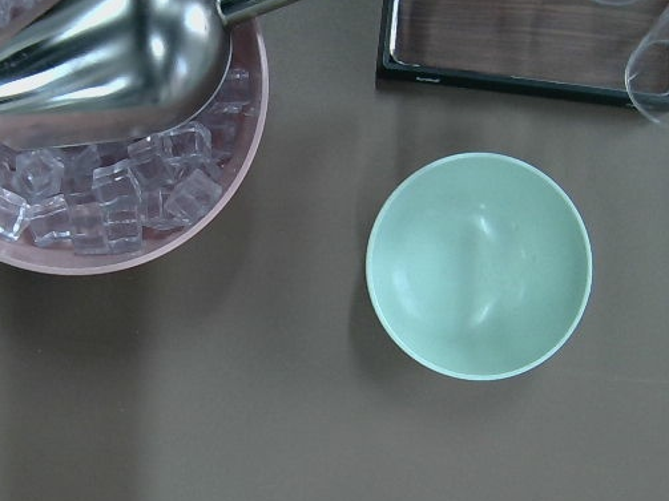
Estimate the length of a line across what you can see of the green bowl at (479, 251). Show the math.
Physical size: about 13.6 cm
Edge pixels: (478, 153), (478, 379)
Size in the image = 379 - 153 = 226 px
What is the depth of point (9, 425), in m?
0.40
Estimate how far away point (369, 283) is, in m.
0.37
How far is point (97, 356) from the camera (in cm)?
40.8
